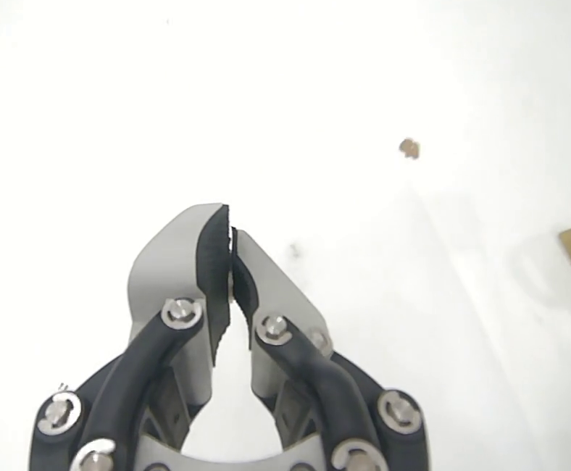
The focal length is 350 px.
- white desk position in the image: (92, 105)
- the point at (163, 93) ↔ the point at (412, 310) distance: 21.6 cm.
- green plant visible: NO.
